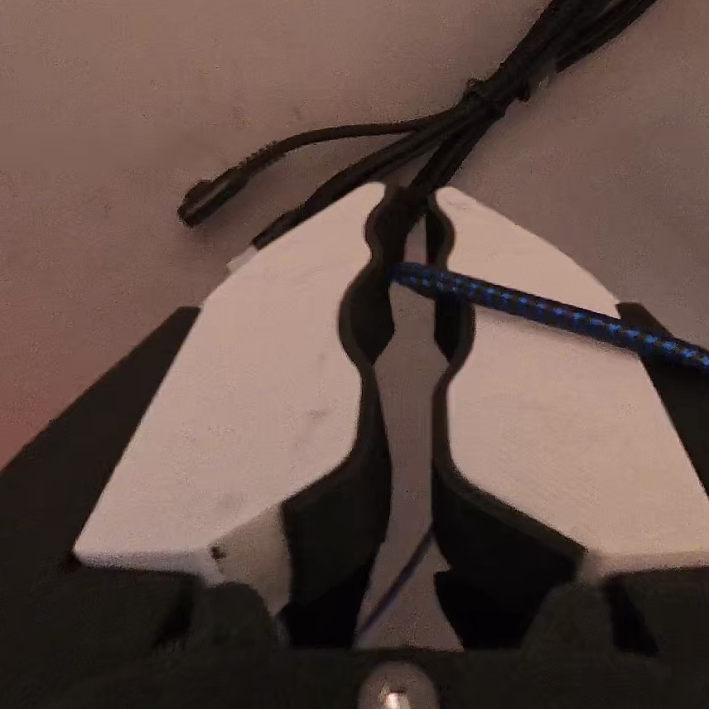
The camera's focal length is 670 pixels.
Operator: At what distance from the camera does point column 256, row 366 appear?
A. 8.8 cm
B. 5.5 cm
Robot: A.
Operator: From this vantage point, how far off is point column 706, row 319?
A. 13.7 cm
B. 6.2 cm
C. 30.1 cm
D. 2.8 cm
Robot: C.
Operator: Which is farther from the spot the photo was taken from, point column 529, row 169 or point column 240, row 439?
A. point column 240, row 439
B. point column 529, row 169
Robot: B.
